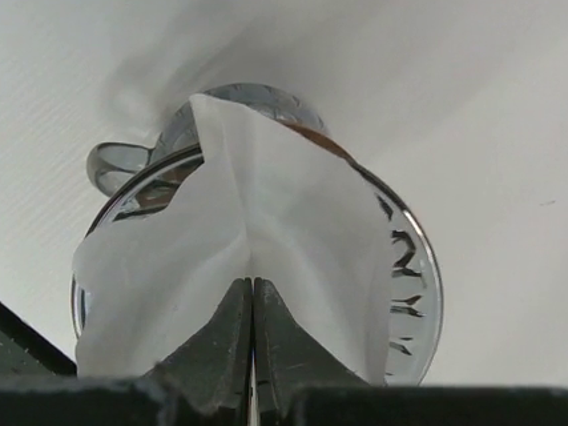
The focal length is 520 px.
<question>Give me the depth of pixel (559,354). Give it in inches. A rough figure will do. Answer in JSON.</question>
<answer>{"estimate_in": 16}</answer>
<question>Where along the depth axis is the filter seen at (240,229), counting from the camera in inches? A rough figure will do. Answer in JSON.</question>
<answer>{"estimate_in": 6}</answer>
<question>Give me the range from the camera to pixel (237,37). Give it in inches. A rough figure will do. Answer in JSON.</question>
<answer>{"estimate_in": 12}</answer>
